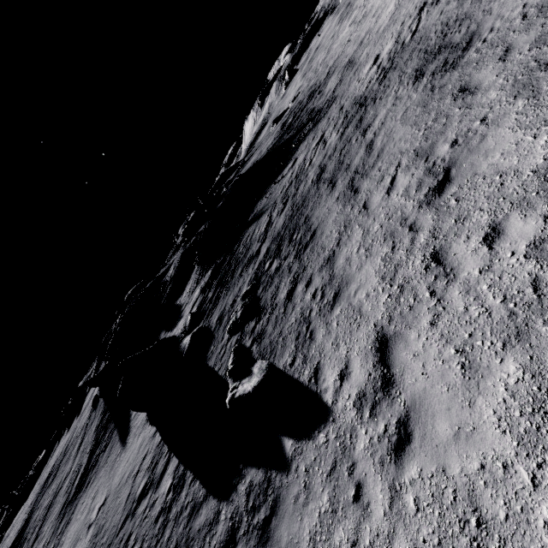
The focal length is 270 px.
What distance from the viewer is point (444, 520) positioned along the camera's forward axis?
3.67m

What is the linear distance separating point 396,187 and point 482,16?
21.8 feet

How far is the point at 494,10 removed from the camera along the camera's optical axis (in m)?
8.58

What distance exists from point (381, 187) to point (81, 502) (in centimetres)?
3074

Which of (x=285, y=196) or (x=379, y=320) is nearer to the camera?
(x=379, y=320)

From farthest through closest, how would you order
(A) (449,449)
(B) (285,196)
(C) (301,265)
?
(B) (285,196) → (C) (301,265) → (A) (449,449)

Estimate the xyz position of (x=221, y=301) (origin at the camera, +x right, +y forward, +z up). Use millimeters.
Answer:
(-3447, 17938, -1822)

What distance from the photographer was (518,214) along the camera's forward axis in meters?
4.82

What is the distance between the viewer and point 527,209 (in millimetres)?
4734

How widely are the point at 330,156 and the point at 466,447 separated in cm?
1422

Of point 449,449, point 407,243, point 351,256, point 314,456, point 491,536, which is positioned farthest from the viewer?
point 351,256

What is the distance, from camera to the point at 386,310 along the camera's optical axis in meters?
6.35

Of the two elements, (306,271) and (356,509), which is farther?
(306,271)

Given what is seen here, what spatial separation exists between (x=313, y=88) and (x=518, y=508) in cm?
4269

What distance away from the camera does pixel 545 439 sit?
3.25 meters

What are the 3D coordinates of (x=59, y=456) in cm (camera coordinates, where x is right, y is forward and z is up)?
(-3885, 4962, -3311)

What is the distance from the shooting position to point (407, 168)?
841 cm

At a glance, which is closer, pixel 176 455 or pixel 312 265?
pixel 312 265

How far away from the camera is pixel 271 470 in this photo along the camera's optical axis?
694cm

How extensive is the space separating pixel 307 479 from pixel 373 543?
1839mm

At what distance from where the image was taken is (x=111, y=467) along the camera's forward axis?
63.2ft

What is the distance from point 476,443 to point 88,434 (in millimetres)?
41617

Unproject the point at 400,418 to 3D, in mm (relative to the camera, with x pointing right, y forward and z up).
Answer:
(2245, 4871, -2565)
